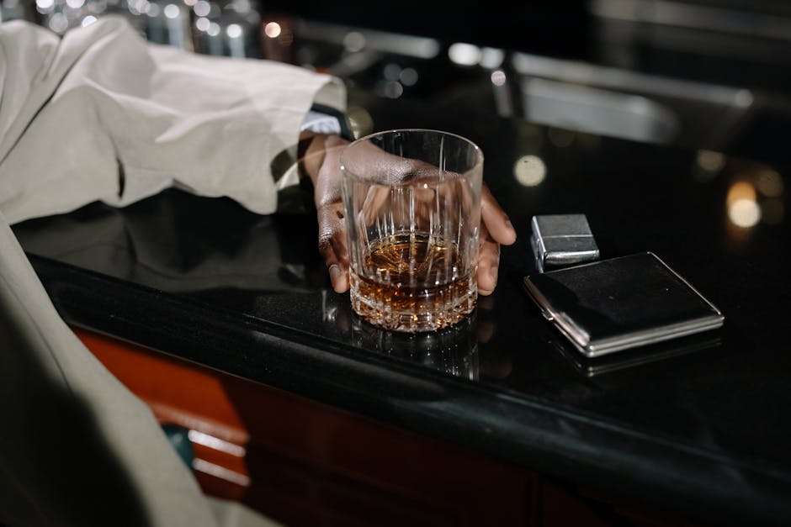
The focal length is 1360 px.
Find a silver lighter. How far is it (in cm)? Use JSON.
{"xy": [562, 240], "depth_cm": 85.6}
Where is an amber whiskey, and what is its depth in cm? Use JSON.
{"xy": [413, 284], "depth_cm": 78.9}
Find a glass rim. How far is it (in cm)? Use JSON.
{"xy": [407, 129], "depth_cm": 86.4}
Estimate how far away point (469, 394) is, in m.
0.747
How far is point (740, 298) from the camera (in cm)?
81.7
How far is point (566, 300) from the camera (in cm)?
79.0
